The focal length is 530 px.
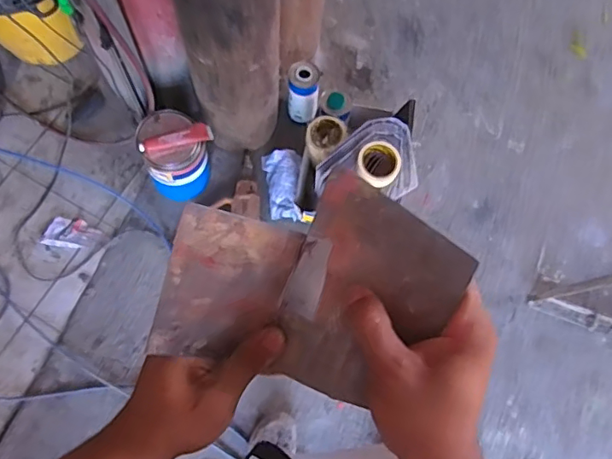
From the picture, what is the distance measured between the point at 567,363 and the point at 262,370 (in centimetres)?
138.5

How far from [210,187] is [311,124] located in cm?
37.9

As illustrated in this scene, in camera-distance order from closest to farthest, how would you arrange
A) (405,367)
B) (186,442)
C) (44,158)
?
(405,367) → (186,442) → (44,158)

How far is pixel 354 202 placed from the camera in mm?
313

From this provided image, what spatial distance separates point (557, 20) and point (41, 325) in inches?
76.02

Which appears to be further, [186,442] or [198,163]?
[198,163]

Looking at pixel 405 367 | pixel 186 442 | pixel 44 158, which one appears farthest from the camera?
pixel 44 158

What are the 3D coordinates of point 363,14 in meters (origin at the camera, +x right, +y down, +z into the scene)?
(0.194, -0.727, 1.798)

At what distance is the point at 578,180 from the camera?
1670mm

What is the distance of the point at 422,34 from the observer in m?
1.802

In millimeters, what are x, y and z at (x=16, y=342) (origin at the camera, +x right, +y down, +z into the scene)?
(-777, 304, 1427)

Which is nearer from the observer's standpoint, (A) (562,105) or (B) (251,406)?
(B) (251,406)

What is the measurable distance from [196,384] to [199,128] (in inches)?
44.10

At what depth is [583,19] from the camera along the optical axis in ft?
6.153

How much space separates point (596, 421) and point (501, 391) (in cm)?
26.7

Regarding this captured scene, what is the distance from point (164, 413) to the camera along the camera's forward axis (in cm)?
31.8

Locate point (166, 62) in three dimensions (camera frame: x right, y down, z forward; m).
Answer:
(-0.361, -0.433, 1.379)

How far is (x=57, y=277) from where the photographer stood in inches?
57.68

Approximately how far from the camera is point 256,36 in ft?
3.590

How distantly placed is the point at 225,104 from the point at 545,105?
1035mm

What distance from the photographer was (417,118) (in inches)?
65.90

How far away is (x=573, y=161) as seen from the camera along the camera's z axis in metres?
1.685

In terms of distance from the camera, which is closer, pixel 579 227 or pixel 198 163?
pixel 198 163
